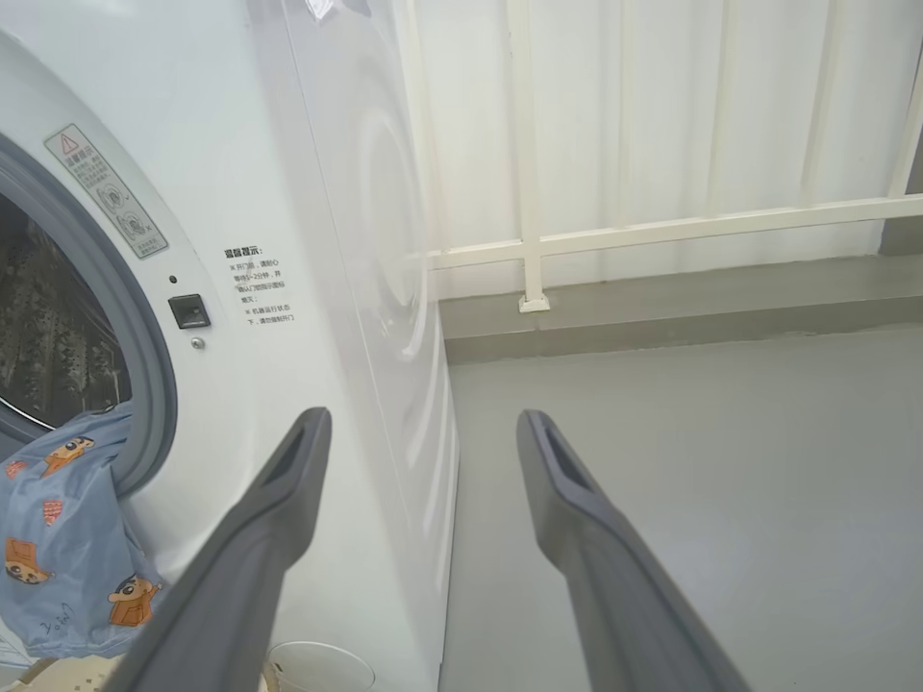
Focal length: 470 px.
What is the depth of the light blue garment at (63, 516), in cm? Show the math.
Real span ~ 19.2 cm
Endpoints: (49, 432), (87, 655)
Span in the image = sqrt((87 - 49)**2 + (655 - 432)**2) = 226 px
Depth = focal length * real span / span in the image = 470 * 19.2 / 226 = 39.9 cm
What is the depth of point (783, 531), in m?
0.559
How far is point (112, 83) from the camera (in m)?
0.220
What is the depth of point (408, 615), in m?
0.386
